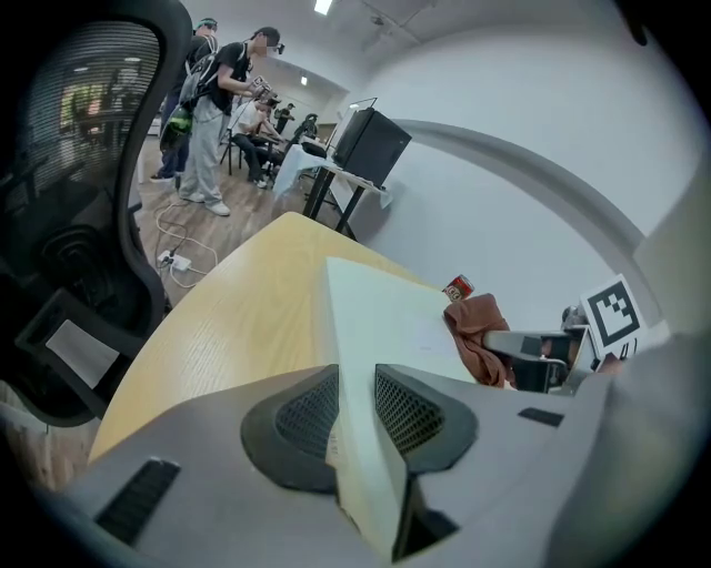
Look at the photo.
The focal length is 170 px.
closer one? the board at pixel (383, 323) / point (227, 155)
Answer: The board at pixel (383, 323)
whats closer to the camera point (286, 216) or point (391, 295)
Answer: Point (391, 295)
Is point (266, 270) farther from the camera than point (390, 205), or is it the other way around?
Answer: Point (390, 205)
Camera-to-point (403, 375) range?
Answer: 3.6 in
How far is point (429, 421) from me, looking through this camera?
Answer: 2.3 in
From point (391, 295), how far is the board at pixel (383, 323)?
Answer: 1.6 in
Measure how far point (403, 375) and point (286, 216) are from each other.
Answer: 14.1 in
